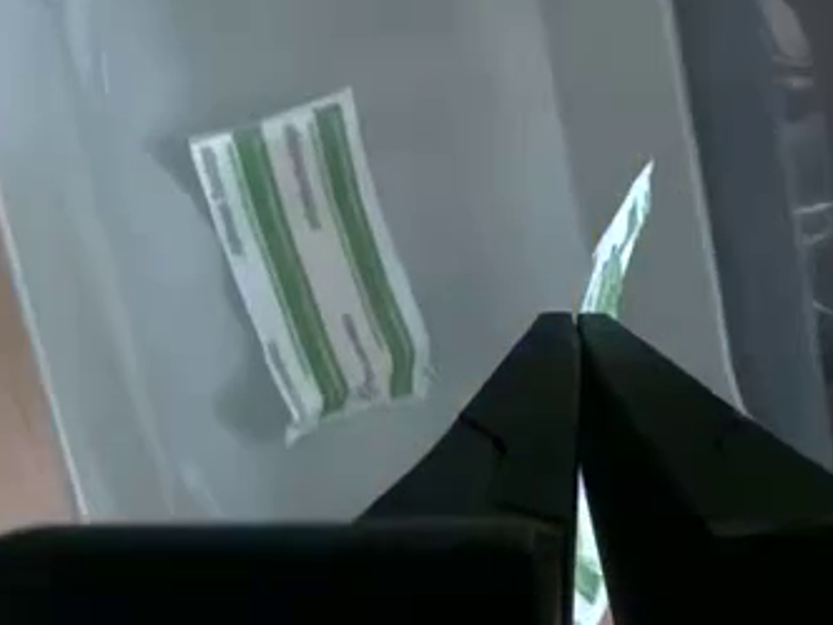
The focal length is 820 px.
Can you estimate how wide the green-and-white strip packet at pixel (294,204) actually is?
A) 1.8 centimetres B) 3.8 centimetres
B
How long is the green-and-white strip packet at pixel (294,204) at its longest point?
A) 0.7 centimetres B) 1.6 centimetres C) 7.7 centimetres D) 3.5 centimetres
C
